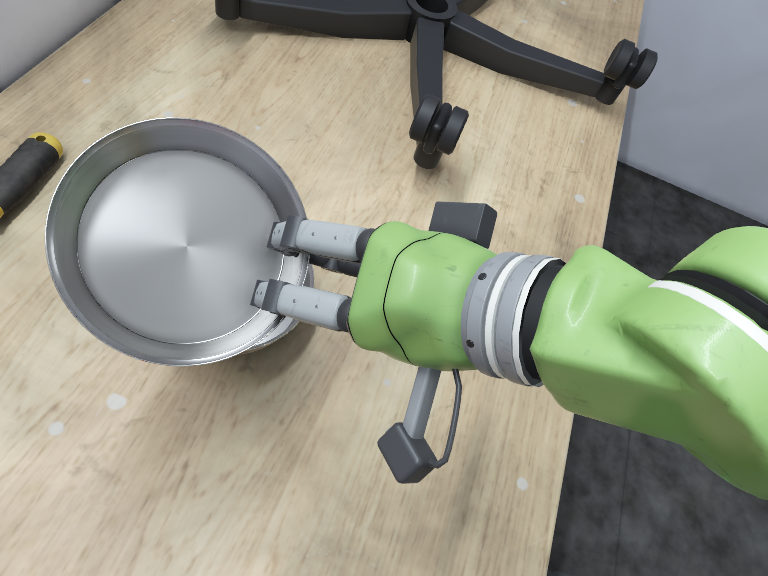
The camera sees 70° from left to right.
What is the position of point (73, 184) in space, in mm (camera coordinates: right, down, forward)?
(-179, -60, 316)

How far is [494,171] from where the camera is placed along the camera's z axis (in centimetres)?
70.7

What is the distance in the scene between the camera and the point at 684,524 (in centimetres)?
145.4

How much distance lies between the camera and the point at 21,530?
0.401 meters

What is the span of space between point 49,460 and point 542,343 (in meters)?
0.403

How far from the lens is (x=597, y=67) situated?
88.6cm

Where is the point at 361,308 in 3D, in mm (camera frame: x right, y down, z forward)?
(-11, 10, 257)

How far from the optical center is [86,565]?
398 mm

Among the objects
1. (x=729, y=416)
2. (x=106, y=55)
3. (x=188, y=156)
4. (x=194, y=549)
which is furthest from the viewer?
(x=106, y=55)

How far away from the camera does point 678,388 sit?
0.590 feet

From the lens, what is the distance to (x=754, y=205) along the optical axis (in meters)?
2.133

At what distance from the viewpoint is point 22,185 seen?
0.523 meters

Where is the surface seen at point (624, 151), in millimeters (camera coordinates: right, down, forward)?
(942, -534, 2150)

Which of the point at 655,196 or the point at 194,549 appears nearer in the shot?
the point at 194,549

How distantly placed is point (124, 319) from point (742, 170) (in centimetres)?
230.8

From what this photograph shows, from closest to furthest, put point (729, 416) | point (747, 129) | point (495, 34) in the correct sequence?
point (729, 416) < point (495, 34) < point (747, 129)

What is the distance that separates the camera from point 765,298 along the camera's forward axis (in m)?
0.171

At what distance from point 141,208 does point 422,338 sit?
21.0 centimetres

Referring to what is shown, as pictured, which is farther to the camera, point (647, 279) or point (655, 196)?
point (655, 196)

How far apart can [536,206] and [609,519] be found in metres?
1.082

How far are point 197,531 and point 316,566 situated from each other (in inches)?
3.79

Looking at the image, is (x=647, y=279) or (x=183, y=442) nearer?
(x=647, y=279)

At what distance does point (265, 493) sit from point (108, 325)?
0.201 m
